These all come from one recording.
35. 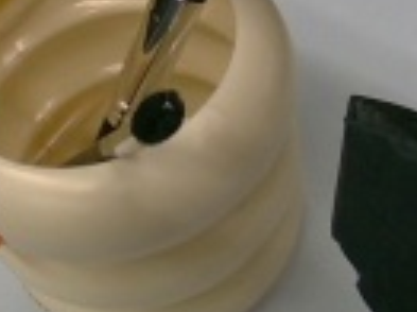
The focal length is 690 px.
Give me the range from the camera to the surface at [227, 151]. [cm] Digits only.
16.5

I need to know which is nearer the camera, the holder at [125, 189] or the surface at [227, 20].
holder at [125, 189]

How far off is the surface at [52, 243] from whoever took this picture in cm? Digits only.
16.5

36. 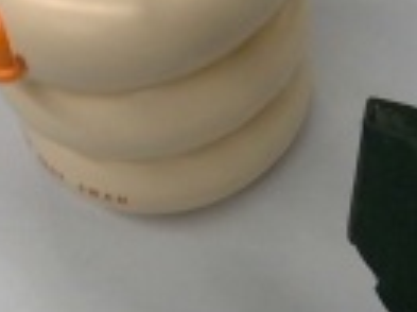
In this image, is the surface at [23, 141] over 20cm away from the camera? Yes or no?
yes

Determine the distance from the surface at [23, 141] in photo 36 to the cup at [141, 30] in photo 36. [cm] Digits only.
11.7

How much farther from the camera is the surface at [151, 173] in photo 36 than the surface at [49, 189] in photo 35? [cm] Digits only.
5.4

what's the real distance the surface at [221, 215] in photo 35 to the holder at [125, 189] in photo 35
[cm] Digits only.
2.9

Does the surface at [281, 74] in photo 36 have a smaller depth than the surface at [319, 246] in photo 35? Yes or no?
yes

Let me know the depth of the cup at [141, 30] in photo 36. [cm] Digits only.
16.5

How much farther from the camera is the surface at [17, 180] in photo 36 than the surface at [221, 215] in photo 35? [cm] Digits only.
7.8

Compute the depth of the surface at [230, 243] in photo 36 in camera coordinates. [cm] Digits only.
23.1

